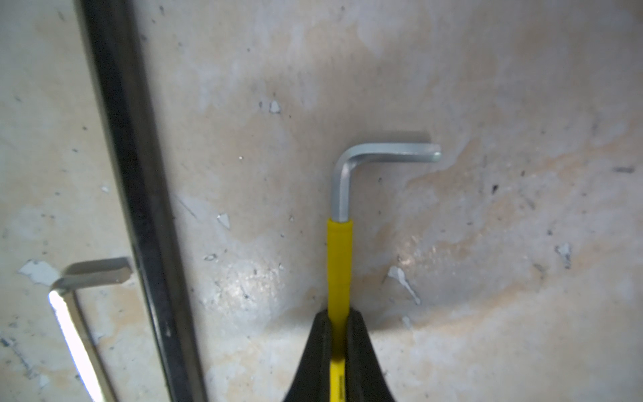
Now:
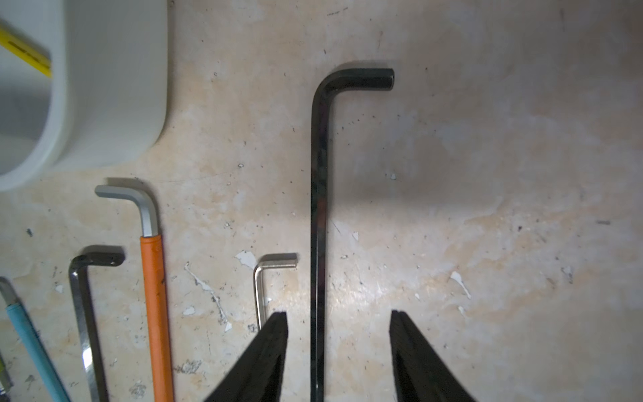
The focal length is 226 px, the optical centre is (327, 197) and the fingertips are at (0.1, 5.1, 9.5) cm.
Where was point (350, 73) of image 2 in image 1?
out of view
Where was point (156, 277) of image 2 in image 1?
out of view
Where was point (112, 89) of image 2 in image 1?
out of view
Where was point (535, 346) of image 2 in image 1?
[515, 361]
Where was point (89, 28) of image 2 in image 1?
out of view
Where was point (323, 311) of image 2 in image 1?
[193, 342]
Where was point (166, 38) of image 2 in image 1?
out of view
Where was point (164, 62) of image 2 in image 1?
out of view
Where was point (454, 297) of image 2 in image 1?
[395, 304]
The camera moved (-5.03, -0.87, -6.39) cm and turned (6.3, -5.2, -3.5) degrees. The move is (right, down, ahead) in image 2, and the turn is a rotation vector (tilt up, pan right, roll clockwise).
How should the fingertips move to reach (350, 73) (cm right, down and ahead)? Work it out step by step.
Same point in image 1: out of view, so can't triangulate
Estimated depth ≈ 12.8 cm
Right of the camera ≈ 1.3 cm
Down from the camera ≈ -6.5 cm
Offset = (right, down, depth) - fingertips = (1.3, -6.5, 12.8) - (0.1, 5.1, 9.5) = (1.2, -11.6, 3.3) cm
Between the fingers? no
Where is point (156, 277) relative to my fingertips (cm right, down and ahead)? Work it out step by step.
Same point in image 1: out of view, so can't triangulate
Estimated depth ≈ 15.9 cm
Right of the camera ≈ -12.1 cm
Down from the camera ≈ 5.3 cm
Offset = (right, down, depth) - fingertips = (-12.1, 5.3, 15.9) - (0.1, 5.1, 9.5) = (-12.2, 0.2, 6.4) cm
Between the fingers? no
